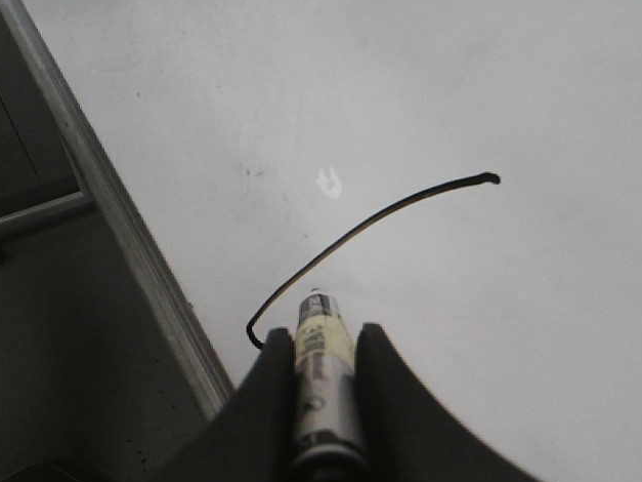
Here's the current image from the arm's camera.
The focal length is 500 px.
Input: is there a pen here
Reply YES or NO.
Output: YES
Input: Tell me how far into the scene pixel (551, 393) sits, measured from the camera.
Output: About 172 millimeters.
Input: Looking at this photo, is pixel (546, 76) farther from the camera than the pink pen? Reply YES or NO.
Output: The camera can't see the pink pen from here.
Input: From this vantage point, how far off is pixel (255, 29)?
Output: Somewhere near 247 millimeters.
